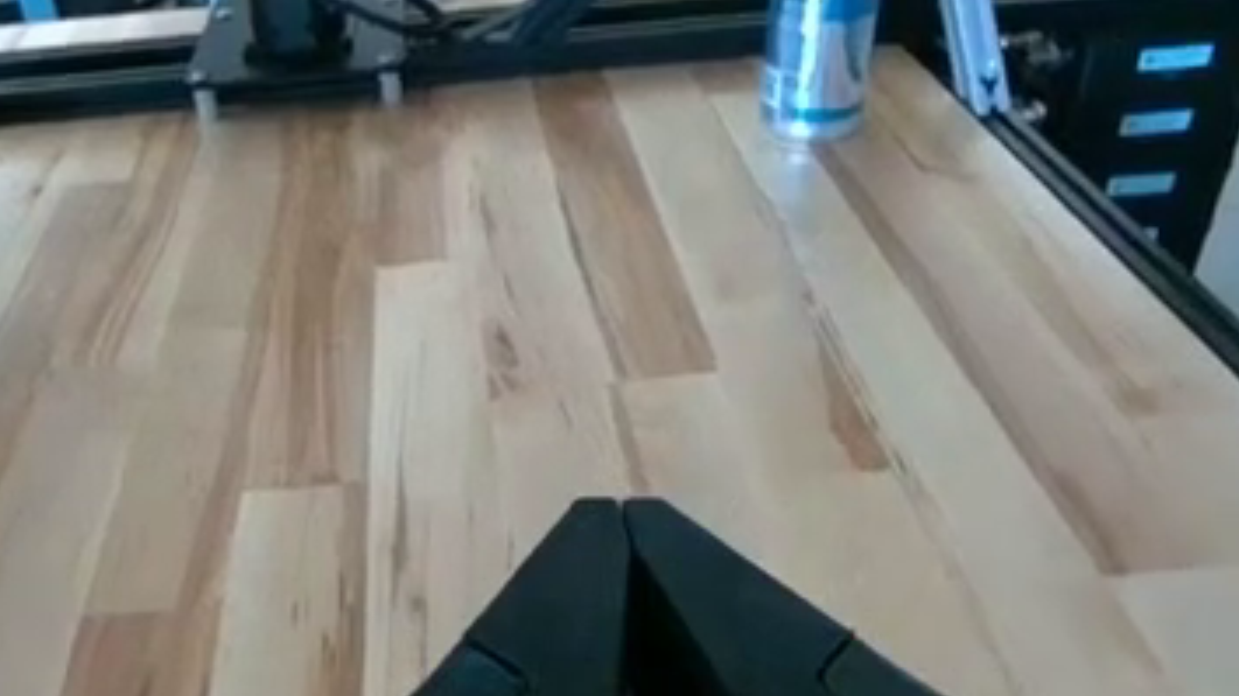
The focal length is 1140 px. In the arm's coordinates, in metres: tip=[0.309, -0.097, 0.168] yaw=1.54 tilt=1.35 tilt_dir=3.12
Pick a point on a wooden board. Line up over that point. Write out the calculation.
Wooden board: pixel (113, 526)
Spot straight below the gripper: below the picture
Error right in the picture ≈ -0.157 m
Error up in the picture ≈ 0.208 m
Picture right, in the arm's axes = (cos(yaw), sin(yaw)) = (cos(1.54), sin(1.54)) = (0.031, 1.000)
Picture up, in the arm's axes = (-sin(yaw), cos(yaw)) = (-1.000, 0.031)
Move = error right · picture right + error up · picture up = -0.157 · (0.031, 1.000) + 0.208 · (-1.000, 0.031) = (-0.213, -0.151) m
Target = tip + move = (0.309, -0.097) + (-0.213, -0.151) = (0.096, -0.248) m
Distance to move = √((-0.213)² + (-0.151)²) = 0.261 m
Lined up before moving (within 0.02 m)? 0.261 ≥ 0.02, so no
